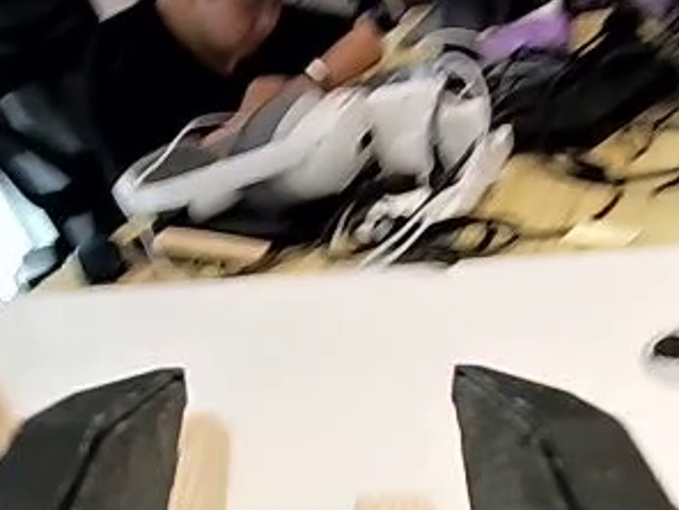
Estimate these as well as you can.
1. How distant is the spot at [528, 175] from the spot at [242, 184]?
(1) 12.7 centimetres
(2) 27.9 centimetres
2
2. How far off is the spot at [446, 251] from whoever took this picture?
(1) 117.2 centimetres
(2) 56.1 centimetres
2
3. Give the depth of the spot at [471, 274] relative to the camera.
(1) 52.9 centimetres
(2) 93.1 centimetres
1
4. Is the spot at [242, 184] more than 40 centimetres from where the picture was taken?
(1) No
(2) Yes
2
